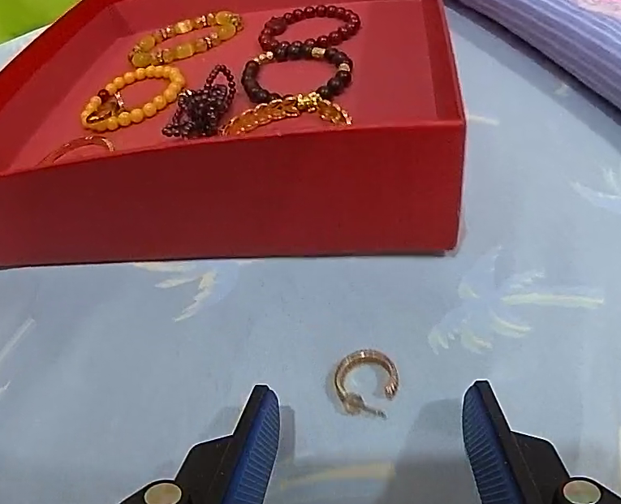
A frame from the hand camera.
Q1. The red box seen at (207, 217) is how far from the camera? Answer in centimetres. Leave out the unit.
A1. 15.8

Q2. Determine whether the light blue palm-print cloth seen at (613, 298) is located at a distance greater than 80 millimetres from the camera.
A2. Yep

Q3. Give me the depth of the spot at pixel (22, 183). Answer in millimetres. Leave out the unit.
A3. 153

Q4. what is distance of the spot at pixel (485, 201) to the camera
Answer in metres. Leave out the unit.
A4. 0.172

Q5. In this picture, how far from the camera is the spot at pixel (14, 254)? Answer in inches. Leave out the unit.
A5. 7.3

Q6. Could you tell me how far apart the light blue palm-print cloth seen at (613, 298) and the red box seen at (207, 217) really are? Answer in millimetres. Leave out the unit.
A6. 131

